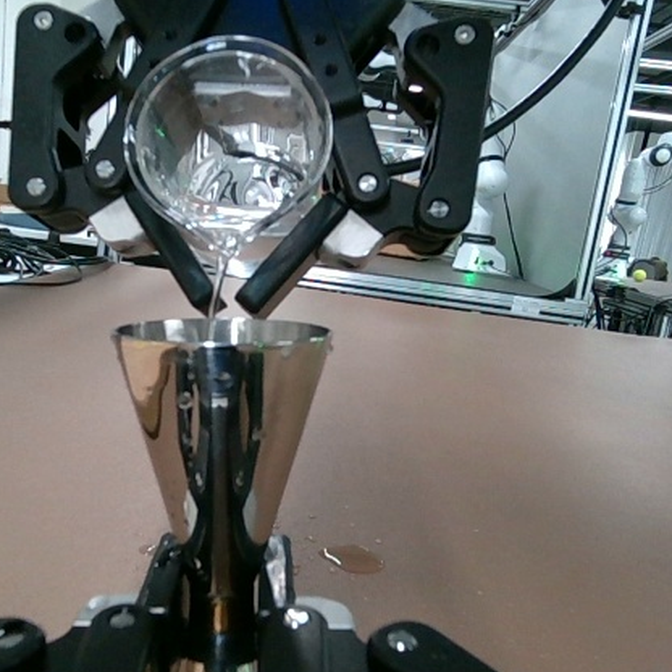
Set the gripper width for the tumbler: how wide is it (inches)? No need to be exact.
Answer:
2 in.
I'm trying to figure out if the tumbler or the jigger is closer to the camera. Which?
Answer:
The jigger.
